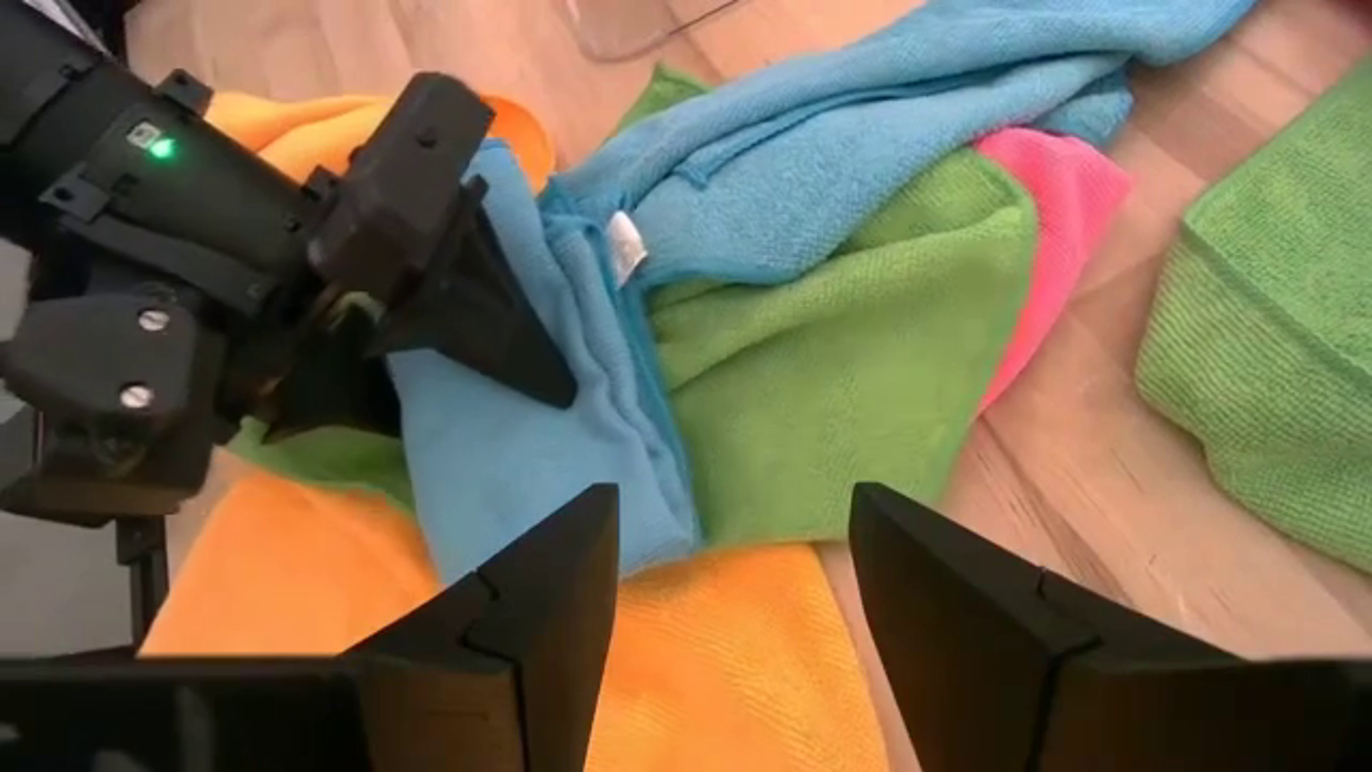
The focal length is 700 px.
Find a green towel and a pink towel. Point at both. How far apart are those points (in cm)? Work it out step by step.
Green towel: at (826, 367), depth ≈ 22.6 cm
Pink towel: at (1075, 181), depth ≈ 22.1 cm
Difference in the image plane ≈ 9.9 cm
Depth difference = 22.6 − 22.1 = 0.5 cm
Total distance = √(difference in the image plane² + depth difference²) = √(9.9² + 0.5²) = 9.9 cm
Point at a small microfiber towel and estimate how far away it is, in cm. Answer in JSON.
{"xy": [736, 685], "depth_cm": 21.3}
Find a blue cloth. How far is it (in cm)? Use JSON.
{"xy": [506, 453], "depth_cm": 22.9}
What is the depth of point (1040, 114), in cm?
23.5
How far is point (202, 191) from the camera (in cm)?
18.0
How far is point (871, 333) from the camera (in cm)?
22.2
